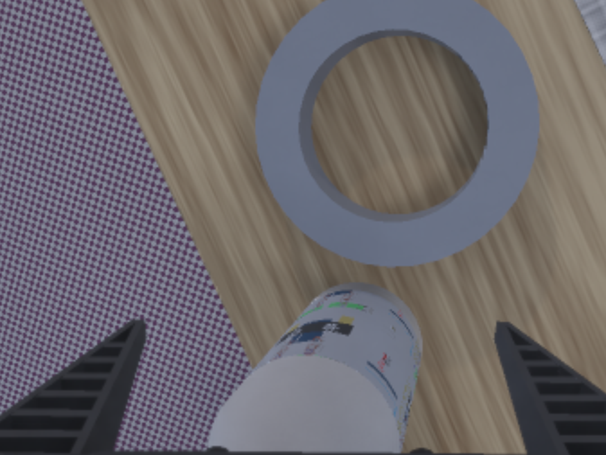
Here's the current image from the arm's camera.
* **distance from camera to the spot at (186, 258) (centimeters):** 123.7
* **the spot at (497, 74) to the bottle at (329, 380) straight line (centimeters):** 13.8
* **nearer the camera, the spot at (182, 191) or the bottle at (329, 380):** bottle at (329, 380)
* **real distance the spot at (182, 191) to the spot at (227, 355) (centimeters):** 94.9
